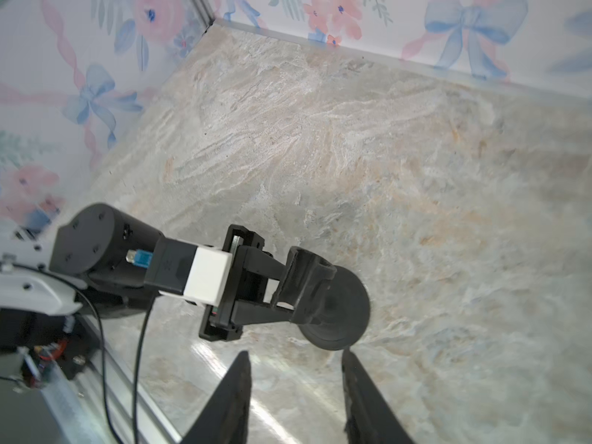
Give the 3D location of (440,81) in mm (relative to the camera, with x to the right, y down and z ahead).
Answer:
(282, -254, 477)

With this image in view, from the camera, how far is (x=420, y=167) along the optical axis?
1.393 feet

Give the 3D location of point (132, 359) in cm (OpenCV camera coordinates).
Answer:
(-27.2, 21.4, 42.0)

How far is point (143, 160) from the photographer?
1.901 feet

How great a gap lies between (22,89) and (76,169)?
0.187 metres

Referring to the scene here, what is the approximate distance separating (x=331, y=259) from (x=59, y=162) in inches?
28.00

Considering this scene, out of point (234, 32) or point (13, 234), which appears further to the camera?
point (234, 32)

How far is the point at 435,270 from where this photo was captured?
364mm

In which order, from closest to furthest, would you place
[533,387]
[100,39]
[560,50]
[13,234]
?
1. [13,234]
2. [533,387]
3. [560,50]
4. [100,39]

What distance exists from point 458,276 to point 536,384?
13.7 cm

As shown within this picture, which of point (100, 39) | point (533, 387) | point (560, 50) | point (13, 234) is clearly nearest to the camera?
point (13, 234)

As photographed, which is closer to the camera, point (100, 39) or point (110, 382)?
point (110, 382)

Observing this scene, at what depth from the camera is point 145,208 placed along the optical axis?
52.8 cm

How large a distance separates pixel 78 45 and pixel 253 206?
0.542 meters

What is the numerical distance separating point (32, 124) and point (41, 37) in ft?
0.557

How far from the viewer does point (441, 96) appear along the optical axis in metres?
0.465

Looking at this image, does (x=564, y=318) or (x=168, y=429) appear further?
(x=168, y=429)

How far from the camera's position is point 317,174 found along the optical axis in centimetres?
46.4

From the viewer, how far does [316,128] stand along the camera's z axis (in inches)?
19.74

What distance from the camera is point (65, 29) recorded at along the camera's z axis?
53.9 cm

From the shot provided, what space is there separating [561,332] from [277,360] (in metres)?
0.374

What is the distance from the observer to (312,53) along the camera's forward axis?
1.903 ft

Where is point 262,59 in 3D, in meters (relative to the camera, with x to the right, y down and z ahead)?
(-0.082, -0.372, 0.612)
